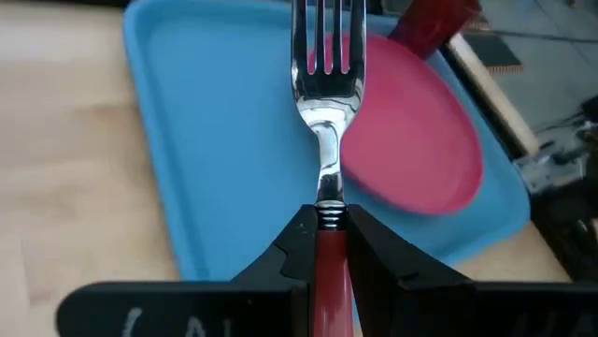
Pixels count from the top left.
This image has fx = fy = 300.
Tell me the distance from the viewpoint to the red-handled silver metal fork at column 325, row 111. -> Estimated at 0.114 m.
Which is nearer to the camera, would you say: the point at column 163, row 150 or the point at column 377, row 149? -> Closer: the point at column 163, row 150
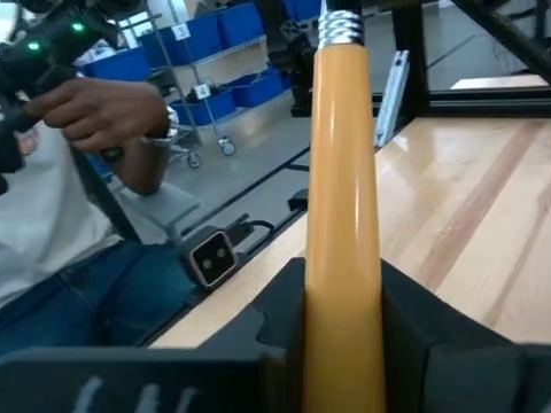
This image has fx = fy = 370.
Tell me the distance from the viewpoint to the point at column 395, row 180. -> Estimated at 0.439 m.
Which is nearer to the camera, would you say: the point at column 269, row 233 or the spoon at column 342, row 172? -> Closer: the spoon at column 342, row 172
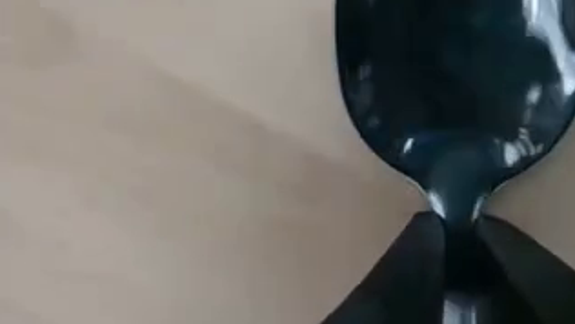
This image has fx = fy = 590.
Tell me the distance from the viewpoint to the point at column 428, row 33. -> Estimated at 0.098 m.
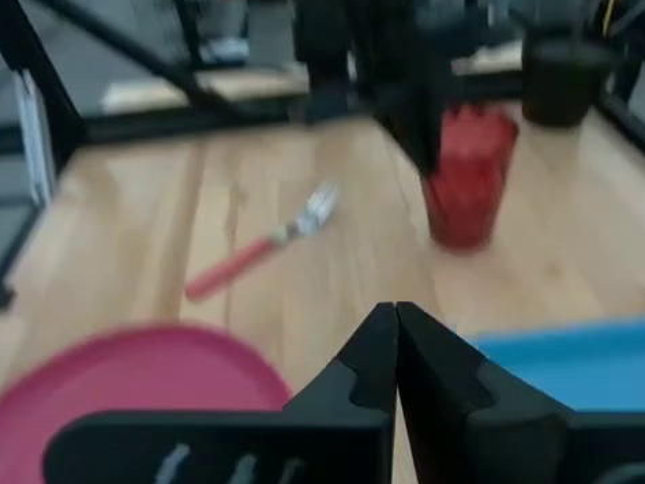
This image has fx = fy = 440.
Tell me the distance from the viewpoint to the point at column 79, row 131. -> Estimated at 0.605 m.
